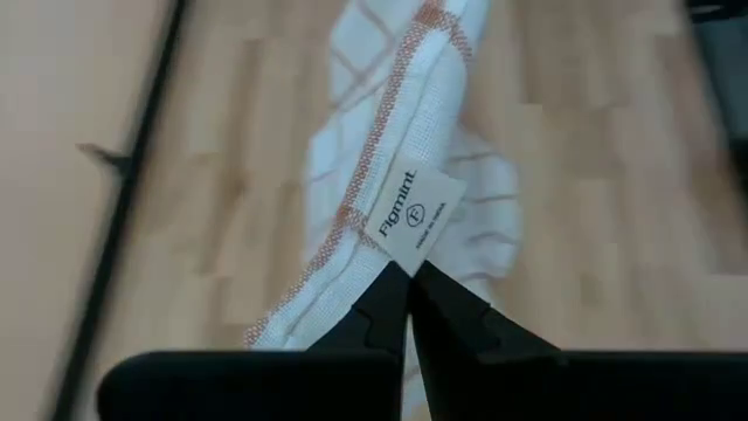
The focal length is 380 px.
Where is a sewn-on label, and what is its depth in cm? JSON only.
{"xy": [422, 193], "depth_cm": 10.2}
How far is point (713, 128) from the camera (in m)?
0.495
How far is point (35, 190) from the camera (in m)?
0.496
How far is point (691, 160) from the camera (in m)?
0.479
